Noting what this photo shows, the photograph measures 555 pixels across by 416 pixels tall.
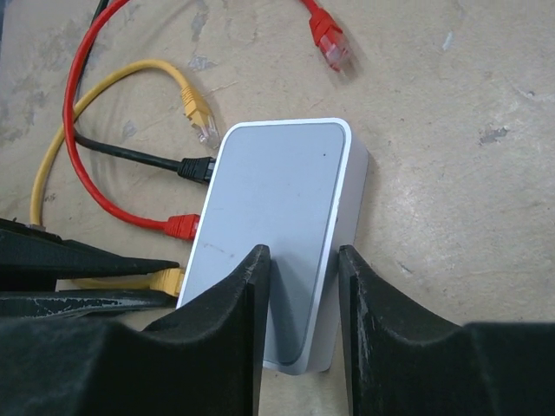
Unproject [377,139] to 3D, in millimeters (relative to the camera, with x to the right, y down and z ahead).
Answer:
(46, -31, 169)

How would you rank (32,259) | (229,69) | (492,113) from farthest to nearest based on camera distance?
(229,69) → (32,259) → (492,113)

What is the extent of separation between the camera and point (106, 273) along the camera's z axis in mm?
185

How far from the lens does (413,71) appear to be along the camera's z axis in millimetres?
170

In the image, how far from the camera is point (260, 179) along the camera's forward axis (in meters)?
0.167

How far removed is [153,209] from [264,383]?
12.6cm

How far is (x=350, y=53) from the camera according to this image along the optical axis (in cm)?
19.1

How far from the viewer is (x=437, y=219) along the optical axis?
0.473ft

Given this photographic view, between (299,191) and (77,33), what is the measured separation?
332 mm

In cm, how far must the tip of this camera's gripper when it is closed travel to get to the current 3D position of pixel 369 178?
5.5

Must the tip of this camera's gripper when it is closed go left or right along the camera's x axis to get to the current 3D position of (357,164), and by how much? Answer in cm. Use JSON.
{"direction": "right", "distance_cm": 2.4}

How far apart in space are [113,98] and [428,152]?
247 mm

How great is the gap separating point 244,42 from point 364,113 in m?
0.105

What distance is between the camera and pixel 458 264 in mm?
135

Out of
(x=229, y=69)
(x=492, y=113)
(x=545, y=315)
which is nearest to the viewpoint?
(x=545, y=315)

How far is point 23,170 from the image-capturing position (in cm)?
34.4

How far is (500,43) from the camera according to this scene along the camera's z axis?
0.497 ft

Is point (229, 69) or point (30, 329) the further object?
point (229, 69)

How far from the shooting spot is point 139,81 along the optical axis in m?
0.288

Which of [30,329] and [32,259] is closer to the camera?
[30,329]

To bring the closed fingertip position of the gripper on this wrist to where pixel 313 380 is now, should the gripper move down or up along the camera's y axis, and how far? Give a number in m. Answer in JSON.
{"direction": "down", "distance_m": 0.042}

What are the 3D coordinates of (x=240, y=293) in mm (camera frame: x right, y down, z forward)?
(-10, 23, 103)

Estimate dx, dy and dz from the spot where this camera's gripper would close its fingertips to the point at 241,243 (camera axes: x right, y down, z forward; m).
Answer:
(-0.025, -0.013, 0.015)

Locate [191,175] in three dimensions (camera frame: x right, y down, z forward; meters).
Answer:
(-0.047, -0.018, 0.213)

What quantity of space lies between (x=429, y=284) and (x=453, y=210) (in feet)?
0.100

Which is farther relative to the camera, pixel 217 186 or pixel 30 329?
pixel 217 186

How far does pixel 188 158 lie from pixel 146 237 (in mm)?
55
